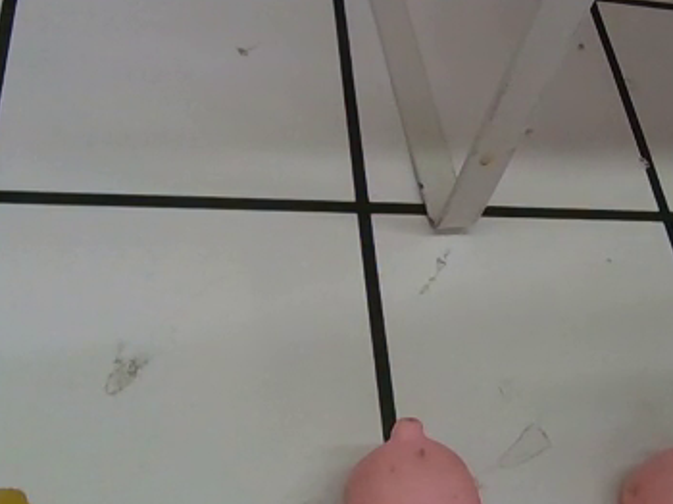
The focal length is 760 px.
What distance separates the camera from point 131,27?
0.770 feet

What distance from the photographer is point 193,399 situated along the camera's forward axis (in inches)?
7.11

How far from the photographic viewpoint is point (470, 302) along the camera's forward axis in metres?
0.207

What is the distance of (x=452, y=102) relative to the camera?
0.797 ft

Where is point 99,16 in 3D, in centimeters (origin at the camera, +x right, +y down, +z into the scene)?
(-7.1, -7.1, 23.4)

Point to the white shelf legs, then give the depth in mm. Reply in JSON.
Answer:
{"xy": [531, 37], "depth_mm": 154}

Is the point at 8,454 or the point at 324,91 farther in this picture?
the point at 324,91

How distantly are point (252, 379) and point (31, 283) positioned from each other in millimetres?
58

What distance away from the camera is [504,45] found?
261mm

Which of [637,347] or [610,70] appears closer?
[637,347]

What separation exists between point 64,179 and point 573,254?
0.143m

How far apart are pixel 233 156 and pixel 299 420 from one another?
0.078 meters

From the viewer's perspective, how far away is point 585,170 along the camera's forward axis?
0.239 metres

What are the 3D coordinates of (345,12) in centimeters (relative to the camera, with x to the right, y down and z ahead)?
(0.3, -8.0, 25.5)

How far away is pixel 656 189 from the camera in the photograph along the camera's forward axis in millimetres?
241

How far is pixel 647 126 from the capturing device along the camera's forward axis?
25.5 cm

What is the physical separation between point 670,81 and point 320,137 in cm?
13.7

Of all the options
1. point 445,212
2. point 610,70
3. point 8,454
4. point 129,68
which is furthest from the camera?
point 610,70
